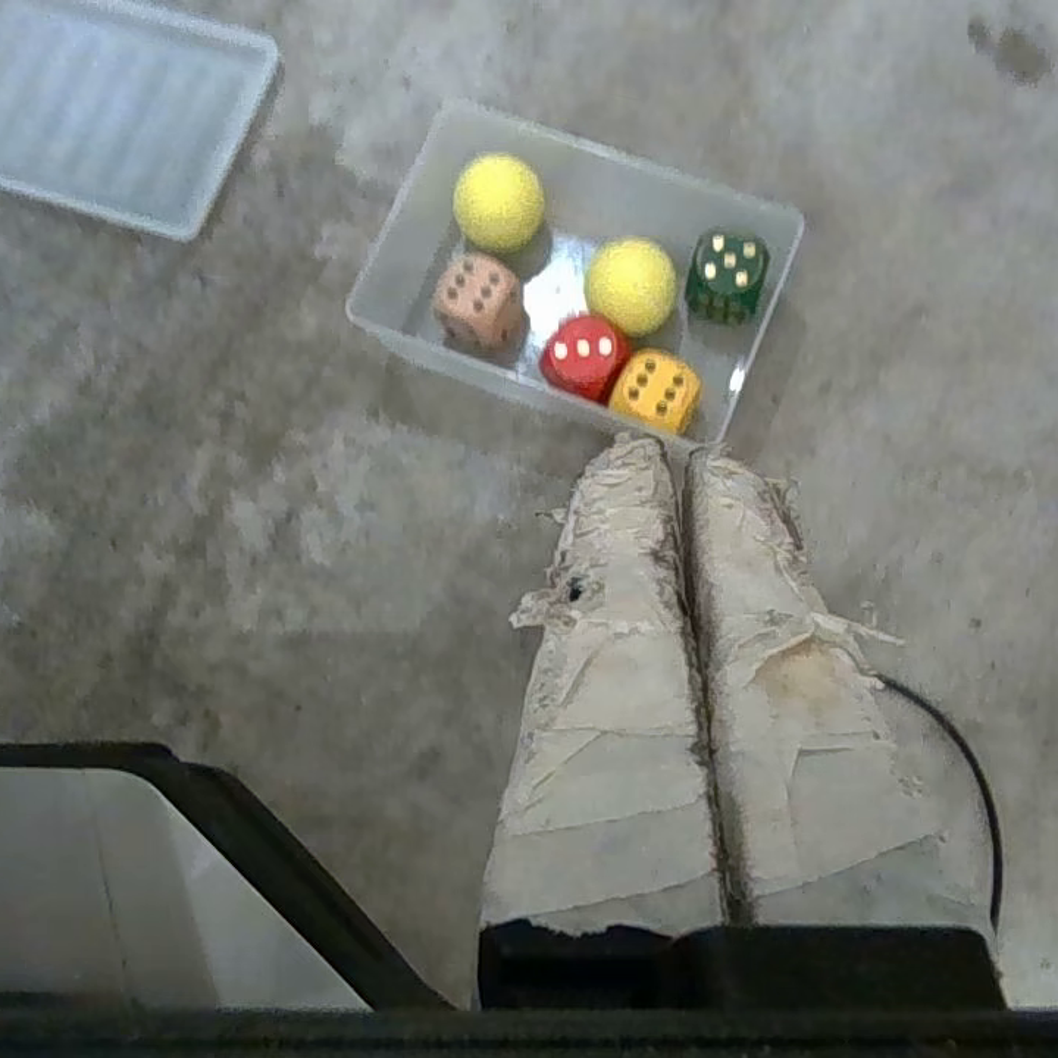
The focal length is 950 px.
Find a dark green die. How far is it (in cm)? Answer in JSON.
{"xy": [731, 254], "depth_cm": 63.1}
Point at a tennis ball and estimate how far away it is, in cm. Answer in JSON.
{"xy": [495, 193], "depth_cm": 64.1}
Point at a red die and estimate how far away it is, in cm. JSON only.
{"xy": [587, 350], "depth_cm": 62.1}
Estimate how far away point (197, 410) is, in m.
0.682
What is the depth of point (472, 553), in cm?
65.1
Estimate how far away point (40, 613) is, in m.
0.657
